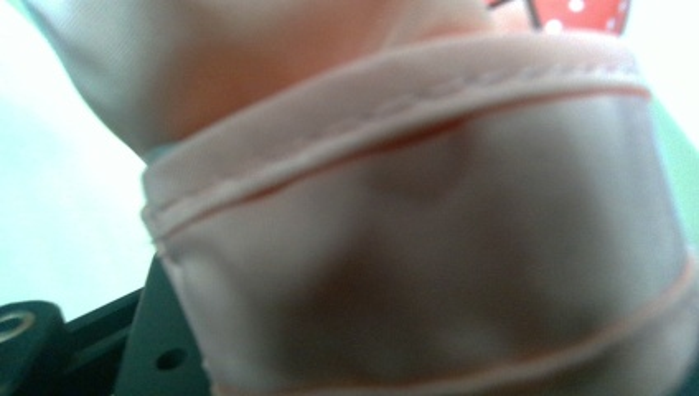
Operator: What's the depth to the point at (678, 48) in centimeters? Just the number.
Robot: 26.1
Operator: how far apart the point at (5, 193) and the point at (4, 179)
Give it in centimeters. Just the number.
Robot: 1.1
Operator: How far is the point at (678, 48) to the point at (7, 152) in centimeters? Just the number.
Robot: 48.5
